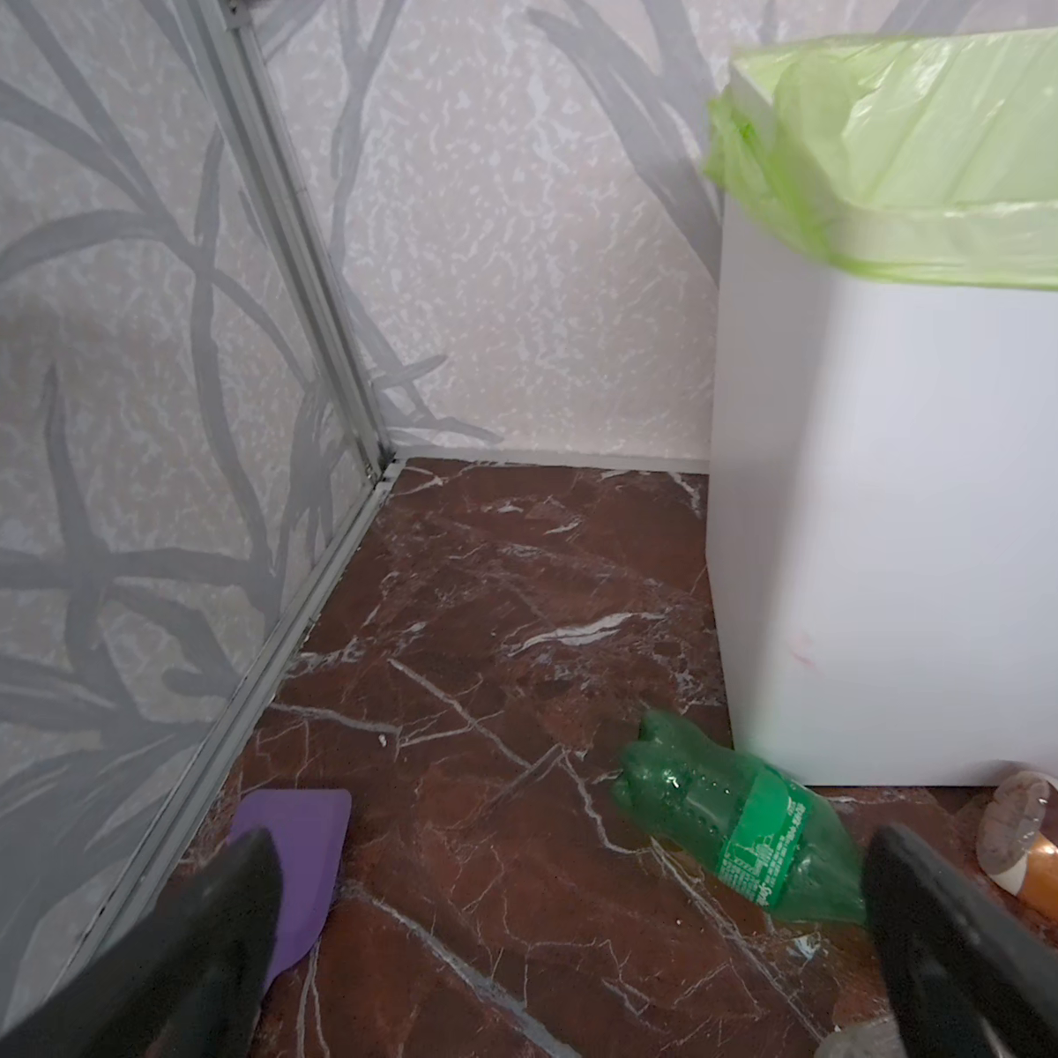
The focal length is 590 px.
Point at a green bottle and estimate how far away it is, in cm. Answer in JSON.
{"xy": [737, 825], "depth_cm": 30.0}
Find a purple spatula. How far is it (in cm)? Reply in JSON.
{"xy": [301, 852], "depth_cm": 34.5}
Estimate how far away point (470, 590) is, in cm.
49.9
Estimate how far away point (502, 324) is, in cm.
55.8
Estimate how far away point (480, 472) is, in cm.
60.5
